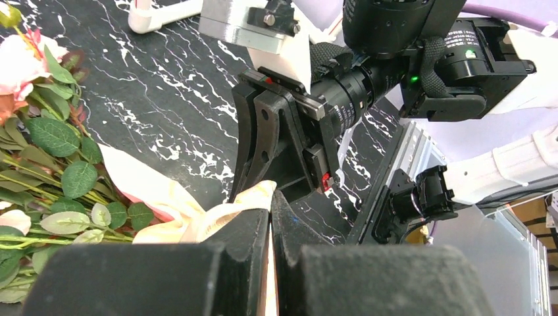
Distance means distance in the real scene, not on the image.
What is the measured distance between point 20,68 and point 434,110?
1.369 feet

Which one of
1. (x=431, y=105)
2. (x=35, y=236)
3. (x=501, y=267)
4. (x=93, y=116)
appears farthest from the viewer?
(x=501, y=267)

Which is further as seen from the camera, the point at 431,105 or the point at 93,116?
the point at 93,116

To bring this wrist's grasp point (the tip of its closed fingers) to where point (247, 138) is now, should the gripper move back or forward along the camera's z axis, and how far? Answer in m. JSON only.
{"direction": "forward", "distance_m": 0.068}

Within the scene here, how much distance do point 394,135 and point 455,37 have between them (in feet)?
1.713

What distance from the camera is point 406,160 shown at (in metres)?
0.697

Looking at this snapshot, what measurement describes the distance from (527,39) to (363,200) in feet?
1.278

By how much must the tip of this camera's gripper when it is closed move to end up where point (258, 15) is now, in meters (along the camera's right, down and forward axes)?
(-0.006, -0.094, 0.000)

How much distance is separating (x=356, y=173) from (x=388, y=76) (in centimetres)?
38.2

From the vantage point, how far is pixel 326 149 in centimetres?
21.3

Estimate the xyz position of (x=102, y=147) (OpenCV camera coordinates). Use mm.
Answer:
(-197, -15, 326)

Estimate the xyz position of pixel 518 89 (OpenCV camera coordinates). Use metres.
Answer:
(0.193, -0.056, 0.221)

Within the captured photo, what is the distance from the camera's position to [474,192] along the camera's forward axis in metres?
0.444

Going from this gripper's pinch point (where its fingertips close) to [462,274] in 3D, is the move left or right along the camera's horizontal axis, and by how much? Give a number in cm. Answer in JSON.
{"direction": "right", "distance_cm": 2.4}

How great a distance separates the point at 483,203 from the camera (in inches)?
29.78

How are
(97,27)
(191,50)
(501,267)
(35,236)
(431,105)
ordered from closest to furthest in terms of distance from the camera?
(431,105), (35,236), (97,27), (191,50), (501,267)

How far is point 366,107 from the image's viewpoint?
23.7 cm

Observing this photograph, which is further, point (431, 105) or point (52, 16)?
point (52, 16)

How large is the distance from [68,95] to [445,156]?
0.853 meters

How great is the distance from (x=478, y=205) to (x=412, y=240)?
0.321m

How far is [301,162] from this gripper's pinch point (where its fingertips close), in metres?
0.077

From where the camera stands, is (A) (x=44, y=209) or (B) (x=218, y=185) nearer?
(A) (x=44, y=209)

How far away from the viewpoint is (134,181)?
0.324 m

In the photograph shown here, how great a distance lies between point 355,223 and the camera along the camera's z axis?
537 mm

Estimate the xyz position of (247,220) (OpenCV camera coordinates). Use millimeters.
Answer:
(-9, 21, 100)

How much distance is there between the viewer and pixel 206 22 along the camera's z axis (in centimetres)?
16.2

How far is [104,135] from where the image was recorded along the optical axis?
385 millimetres
